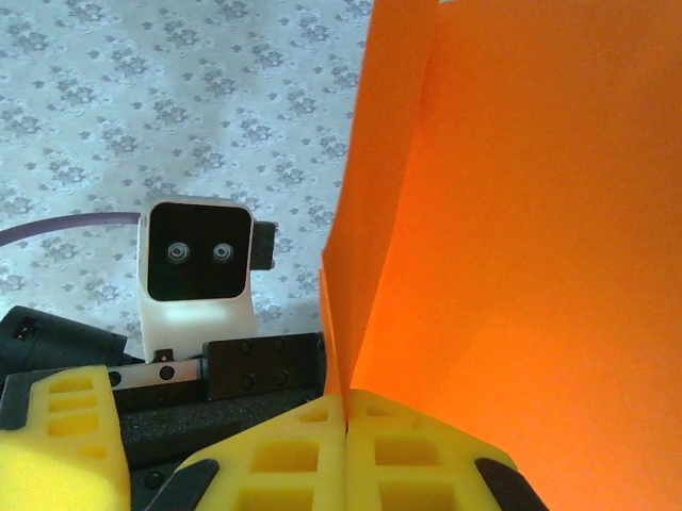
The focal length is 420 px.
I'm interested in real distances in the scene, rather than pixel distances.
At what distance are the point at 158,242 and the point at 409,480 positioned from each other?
0.464ft

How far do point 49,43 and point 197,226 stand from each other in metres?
0.600

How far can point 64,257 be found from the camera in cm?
58.3

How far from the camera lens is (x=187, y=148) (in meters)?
0.633

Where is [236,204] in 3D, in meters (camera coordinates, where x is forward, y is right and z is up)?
(0.180, -0.046, 0.022)

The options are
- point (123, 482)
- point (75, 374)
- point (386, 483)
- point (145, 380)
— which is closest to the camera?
point (386, 483)

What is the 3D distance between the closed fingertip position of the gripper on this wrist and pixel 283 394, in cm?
9.9

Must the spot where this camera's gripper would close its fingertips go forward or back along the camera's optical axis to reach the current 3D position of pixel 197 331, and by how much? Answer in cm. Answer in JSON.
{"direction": "forward", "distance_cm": 8.8}

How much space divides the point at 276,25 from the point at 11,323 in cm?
58.8

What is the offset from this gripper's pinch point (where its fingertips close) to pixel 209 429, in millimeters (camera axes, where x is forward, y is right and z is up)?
(72, -54, -34)

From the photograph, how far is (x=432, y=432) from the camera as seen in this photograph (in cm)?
7.1

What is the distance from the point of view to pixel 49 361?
203mm

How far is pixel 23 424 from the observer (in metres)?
0.099

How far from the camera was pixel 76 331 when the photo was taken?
0.220 meters

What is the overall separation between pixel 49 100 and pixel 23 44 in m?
0.077

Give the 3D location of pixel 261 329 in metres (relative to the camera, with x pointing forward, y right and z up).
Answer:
(0.692, -0.134, -0.122)

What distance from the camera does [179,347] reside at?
17.8 centimetres

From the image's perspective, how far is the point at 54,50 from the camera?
0.574m

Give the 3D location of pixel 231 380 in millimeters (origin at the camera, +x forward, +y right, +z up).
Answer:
(175, -47, -52)

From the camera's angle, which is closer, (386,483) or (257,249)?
(386,483)

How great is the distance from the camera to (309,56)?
656 millimetres

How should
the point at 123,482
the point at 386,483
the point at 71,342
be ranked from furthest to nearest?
the point at 71,342 → the point at 123,482 → the point at 386,483

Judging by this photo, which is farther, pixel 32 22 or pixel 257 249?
pixel 32 22

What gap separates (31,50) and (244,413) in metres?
0.653

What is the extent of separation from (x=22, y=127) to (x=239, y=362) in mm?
606

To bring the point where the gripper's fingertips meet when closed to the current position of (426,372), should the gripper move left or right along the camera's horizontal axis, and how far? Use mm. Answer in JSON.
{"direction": "right", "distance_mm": 35}
